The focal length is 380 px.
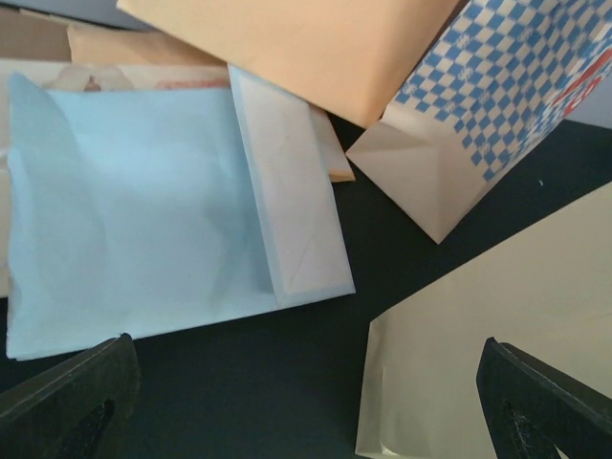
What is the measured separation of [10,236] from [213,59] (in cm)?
26.9

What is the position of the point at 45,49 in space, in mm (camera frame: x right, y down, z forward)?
(-255, -177, 360)

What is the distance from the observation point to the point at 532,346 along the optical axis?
0.167 meters

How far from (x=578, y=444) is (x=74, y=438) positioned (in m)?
0.097

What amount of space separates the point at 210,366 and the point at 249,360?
0.030 m

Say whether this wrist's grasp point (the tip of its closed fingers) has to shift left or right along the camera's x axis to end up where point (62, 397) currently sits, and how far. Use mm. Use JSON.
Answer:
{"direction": "left", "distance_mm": 46}

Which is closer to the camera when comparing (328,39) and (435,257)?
(328,39)

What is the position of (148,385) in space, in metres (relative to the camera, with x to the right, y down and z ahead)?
(-0.116, 0.113, 0.272)

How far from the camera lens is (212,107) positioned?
1.102 ft

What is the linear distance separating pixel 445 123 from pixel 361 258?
16.1 cm

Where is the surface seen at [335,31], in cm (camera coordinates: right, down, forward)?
(2.5, -18.0, 33.3)

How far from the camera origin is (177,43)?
0.408m

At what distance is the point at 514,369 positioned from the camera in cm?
7.8

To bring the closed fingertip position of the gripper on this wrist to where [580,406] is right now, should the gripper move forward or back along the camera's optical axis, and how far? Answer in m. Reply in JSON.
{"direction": "back", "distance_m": 0.035}

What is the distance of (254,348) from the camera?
30.8 centimetres

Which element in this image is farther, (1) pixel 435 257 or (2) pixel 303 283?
(1) pixel 435 257

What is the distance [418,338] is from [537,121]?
201 mm

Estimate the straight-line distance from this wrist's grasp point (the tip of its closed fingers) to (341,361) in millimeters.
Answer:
243

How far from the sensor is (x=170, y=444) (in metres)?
0.259

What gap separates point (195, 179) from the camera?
31.4 centimetres

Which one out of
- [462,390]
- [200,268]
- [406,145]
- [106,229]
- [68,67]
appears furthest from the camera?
[406,145]

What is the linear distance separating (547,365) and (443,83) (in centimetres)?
32.3

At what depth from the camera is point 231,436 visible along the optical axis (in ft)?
0.892

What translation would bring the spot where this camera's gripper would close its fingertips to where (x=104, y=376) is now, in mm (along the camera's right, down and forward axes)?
(-45, -2, -15)

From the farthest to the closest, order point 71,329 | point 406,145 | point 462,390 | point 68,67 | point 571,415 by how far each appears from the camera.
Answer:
point 406,145, point 68,67, point 71,329, point 462,390, point 571,415

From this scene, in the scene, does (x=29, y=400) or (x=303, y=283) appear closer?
(x=29, y=400)

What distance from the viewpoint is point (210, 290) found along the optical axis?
0.294m
